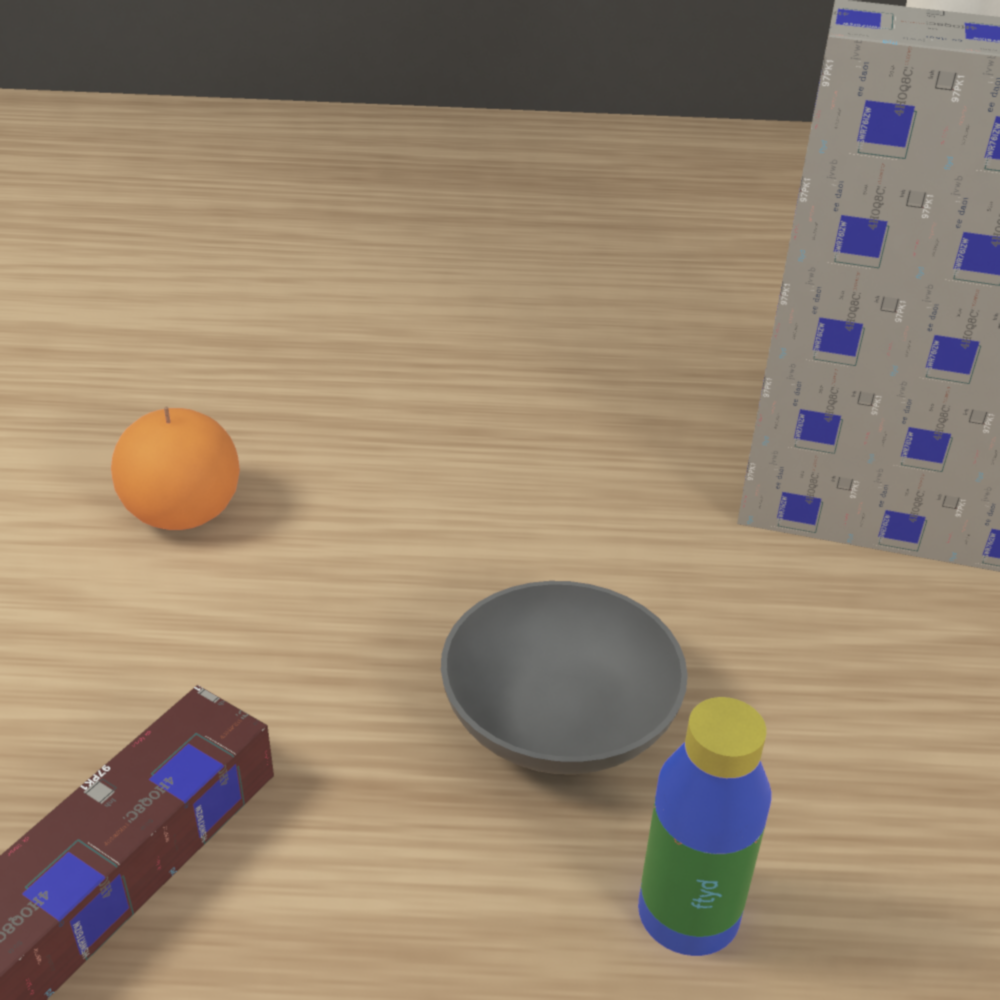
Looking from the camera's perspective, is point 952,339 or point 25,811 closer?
point 25,811

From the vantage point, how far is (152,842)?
1.850 feet

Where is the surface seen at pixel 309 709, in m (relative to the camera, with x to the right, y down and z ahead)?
(-0.098, 0.108, 0.668)

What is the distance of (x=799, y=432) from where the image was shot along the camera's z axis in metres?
0.740

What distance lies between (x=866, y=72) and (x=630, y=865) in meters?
0.385

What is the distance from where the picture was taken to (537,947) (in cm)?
56.7

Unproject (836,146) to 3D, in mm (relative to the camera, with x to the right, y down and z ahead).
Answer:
(164, -172, 634)

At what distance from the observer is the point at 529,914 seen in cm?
57.9

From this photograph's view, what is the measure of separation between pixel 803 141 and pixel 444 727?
0.795 metres

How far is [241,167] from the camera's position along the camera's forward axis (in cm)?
115.5

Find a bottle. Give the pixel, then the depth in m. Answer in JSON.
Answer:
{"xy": [706, 830], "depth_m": 0.511}

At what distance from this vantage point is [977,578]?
2.495ft

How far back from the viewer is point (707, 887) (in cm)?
53.3

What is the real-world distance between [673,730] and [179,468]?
30.8 cm

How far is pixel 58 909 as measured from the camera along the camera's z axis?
0.530m

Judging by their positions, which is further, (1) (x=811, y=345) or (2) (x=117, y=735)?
(1) (x=811, y=345)

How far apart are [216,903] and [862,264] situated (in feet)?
1.452

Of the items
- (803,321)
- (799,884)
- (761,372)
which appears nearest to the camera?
(799,884)
